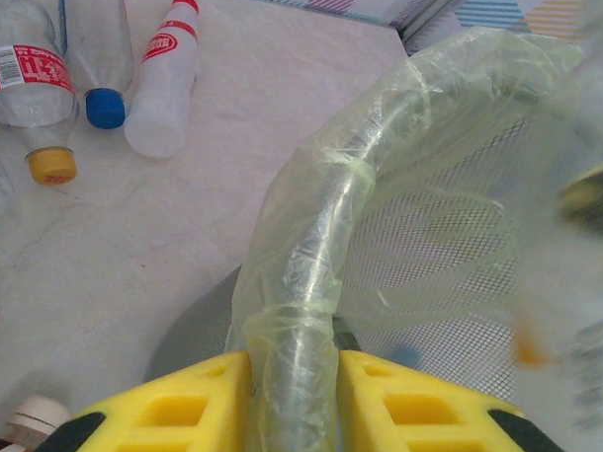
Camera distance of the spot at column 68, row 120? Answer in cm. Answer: 30.0
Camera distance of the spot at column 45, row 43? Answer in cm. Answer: 29.5
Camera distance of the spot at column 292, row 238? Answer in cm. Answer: 9.1
